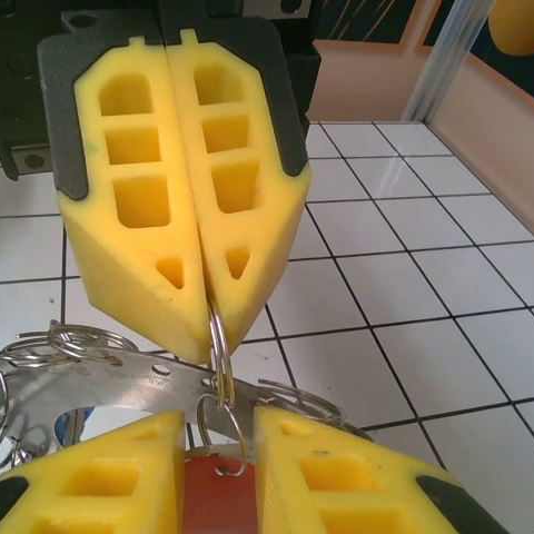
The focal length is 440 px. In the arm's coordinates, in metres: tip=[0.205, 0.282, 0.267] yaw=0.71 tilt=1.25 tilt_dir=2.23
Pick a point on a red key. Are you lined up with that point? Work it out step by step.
Red key: at (217, 496)
Spot straight below the gripper: (208, 473)
Gap right in the image ≈ 0.004 m
Gap up in the image ≈ -0.003 m
Image right, in the arm's axes = (cos(yaw), sin(yaw)) = (cos(0.71), sin(0.71)) = (0.758, 0.652)
Image up, in the arm's axes = (-sin(yaw), cos(yaw)) = (-0.652, 0.758)
Move = gap right × image right + gap up × image up = 0.004 × (0.758, 0.652) + (-0.003) × (-0.652, 0.758) = (0.005, 0.000) m
New position = tip + move = (0.205, 0.282) + (0.005, 0.000) = (0.210, 0.282) m
Length of the move = √(0.005² + 0.000²) = 0.005 m
Lined up (within 0.02 m)? 0.005 < 0.02, so yes
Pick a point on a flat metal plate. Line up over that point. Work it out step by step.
Flat metal plate: at (150, 384)
Spot straight below the gripper: (208, 473)
Gap right in the image ≈ -0.016 m
Gap up in the image ≈ 0.019 m
Image right, in the arm's axes = (cos(yaw), sin(yaw)) = (cos(0.71), sin(0.71)) = (0.758, 0.652)
Image up, in the arm's axes = (-sin(yaw), cos(yaw)) = (-0.652, 0.758)
Move = gap right × image right + gap up × image up = -0.016 × (0.758, 0.652) + 0.019 × (-0.652, 0.758) = (-0.025, 0.004) m
New position = tip + move = (0.205, 0.282) + (-0.025, 0.004) = (0.180, 0.286) m
Length of the move = √((-0.025)² + 0.004²) = 0.025 m
Lined up before moving (within 0.02 m)? 0.025 ≥ 0.02, so no
